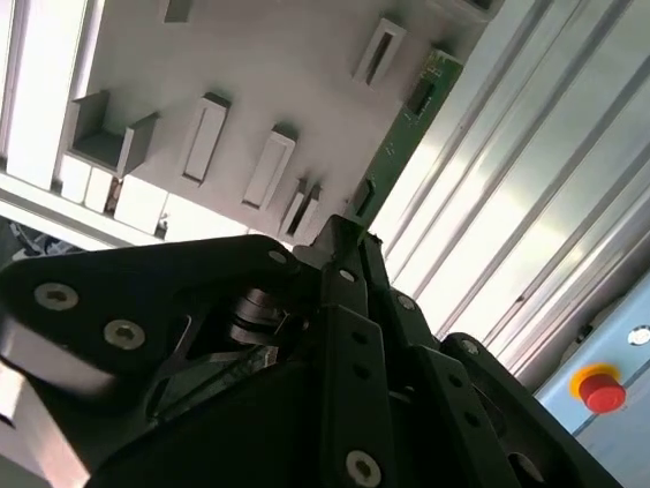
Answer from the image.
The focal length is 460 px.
Wider than 3 inches? I mean the red button @ x=603, y=395. Return a boolean. false
Which is farther from the spot the photo was taken from, the green board @ x=370, y=187 or the grey fixture block @ x=114, y=152? grey fixture block
Depth estimate for the red button @ x=603, y=395, please. Give it in inches. Number only. 13.2
